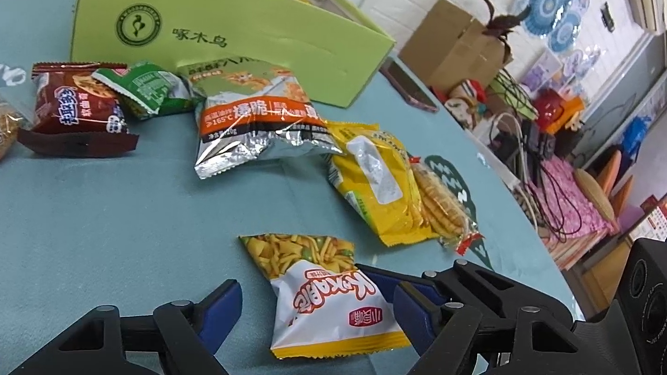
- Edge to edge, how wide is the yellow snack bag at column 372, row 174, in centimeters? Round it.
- 5 centimeters
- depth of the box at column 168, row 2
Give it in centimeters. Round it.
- 20 centimeters
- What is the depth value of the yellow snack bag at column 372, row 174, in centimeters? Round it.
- 25 centimeters
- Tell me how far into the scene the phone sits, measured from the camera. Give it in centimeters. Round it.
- 54 centimeters
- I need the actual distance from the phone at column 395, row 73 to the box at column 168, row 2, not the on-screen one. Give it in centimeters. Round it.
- 42 centimeters
